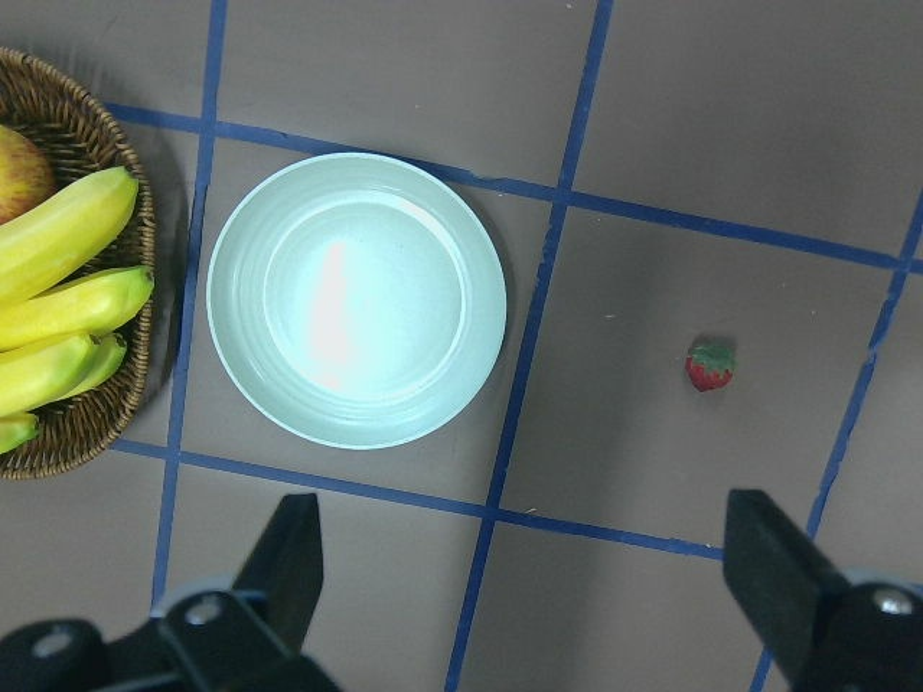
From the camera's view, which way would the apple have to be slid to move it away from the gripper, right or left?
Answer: left
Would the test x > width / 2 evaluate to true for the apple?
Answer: no
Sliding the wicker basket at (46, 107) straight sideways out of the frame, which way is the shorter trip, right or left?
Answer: left
